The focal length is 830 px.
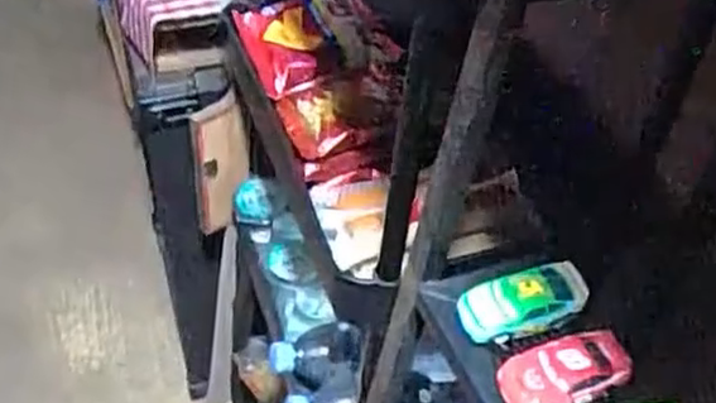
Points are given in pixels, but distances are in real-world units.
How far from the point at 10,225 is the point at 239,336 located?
3.807 ft

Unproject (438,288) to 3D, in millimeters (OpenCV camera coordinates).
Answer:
(50, 54, 521)

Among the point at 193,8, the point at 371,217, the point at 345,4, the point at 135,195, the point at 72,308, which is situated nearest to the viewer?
the point at 371,217

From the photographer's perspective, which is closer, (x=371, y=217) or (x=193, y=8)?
(x=371, y=217)

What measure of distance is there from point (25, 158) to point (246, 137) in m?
1.296

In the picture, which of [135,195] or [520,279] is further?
[135,195]

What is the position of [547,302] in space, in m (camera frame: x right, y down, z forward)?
(0.111, 0.059, 0.495)

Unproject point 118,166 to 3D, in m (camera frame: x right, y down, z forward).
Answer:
(-0.570, -0.084, 1.946)

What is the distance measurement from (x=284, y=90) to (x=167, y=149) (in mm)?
399

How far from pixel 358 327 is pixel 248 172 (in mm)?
255

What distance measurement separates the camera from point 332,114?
0.744 metres

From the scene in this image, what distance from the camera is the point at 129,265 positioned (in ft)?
6.476

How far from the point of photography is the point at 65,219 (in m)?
2.037

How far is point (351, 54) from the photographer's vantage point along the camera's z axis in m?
0.795

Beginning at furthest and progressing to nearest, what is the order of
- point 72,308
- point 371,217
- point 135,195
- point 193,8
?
point 135,195 > point 72,308 > point 193,8 > point 371,217

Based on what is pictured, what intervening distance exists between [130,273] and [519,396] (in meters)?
1.628

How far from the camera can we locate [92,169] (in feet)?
6.499

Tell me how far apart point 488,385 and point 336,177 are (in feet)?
1.025

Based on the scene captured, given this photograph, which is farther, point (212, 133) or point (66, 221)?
point (66, 221)

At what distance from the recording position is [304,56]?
0.794m

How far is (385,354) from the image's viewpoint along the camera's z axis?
23.05 inches

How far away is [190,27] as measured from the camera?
965 millimetres

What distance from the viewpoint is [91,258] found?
2007 millimetres
